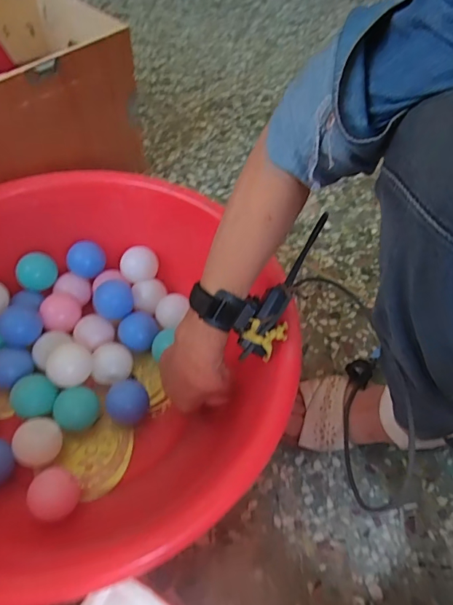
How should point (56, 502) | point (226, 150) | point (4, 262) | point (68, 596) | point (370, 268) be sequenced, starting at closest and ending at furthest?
point (68, 596) → point (56, 502) → point (4, 262) → point (370, 268) → point (226, 150)

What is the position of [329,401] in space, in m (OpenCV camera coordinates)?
(0.125, 0.121, 0.534)

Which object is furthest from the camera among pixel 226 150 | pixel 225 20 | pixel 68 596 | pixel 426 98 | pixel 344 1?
pixel 344 1

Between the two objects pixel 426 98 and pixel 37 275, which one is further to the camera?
pixel 37 275

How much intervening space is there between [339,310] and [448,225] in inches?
18.24

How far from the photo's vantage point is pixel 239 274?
0.403 meters

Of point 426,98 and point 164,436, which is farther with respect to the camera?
point 164,436

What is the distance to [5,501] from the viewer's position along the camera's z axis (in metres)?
0.477

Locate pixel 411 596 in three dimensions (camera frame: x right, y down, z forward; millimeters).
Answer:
(194, 308, 461)

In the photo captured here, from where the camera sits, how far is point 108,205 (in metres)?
0.617

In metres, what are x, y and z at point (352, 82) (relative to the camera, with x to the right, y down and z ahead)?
(0.074, -0.130, 0.260)

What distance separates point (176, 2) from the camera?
1416 millimetres

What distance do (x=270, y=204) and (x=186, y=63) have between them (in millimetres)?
969

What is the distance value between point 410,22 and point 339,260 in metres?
0.524

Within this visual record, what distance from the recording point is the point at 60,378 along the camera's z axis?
0.528 meters

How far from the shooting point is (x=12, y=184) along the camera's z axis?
578 mm

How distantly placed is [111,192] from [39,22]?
445 millimetres

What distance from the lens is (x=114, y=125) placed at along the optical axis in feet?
2.380

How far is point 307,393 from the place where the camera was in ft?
1.823

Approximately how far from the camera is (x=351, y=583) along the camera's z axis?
46.3 cm

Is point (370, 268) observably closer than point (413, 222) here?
No

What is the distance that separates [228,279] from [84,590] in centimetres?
26.8

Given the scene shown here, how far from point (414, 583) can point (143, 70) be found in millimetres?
1170
